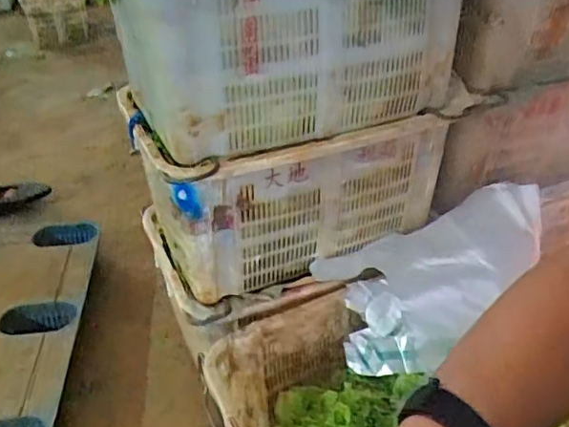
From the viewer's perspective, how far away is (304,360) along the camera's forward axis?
1.239m

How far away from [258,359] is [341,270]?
261 mm

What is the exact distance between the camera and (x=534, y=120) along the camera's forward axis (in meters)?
1.355

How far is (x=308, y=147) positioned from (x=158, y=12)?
371 mm

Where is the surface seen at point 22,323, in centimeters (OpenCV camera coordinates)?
(-73.9, 31.0, 156.8)

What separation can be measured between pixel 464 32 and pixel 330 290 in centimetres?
61.8

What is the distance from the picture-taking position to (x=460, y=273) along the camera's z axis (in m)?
1.149

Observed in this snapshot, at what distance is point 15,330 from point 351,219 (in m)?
1.014

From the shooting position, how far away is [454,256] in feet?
3.863

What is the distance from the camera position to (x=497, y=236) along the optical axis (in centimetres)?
120.3

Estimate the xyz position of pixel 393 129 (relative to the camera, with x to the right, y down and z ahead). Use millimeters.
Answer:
(221, -170, 1117)

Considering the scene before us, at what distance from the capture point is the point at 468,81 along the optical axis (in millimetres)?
1226

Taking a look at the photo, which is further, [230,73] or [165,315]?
[165,315]

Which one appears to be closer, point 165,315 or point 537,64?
point 537,64

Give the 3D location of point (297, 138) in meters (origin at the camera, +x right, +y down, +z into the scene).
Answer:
(0.024, -0.142, 1.042)

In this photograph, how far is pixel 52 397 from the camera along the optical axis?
1.506m

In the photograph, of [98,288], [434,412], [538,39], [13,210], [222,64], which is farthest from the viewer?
[13,210]

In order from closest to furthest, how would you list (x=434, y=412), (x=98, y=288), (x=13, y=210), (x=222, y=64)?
1. (x=434, y=412)
2. (x=222, y=64)
3. (x=98, y=288)
4. (x=13, y=210)

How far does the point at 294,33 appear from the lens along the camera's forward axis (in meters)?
0.898

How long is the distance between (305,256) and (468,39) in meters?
0.578

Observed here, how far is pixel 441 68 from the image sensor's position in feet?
3.790

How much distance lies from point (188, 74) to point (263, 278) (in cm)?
49.4
